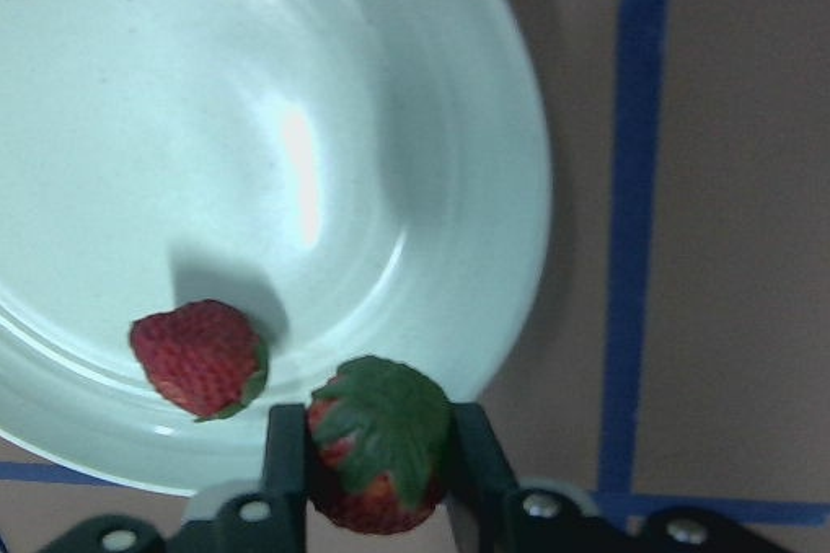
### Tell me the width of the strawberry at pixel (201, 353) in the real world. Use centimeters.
About 3.2cm across.

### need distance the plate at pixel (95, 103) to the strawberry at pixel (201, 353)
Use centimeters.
About 7.0cm apart.

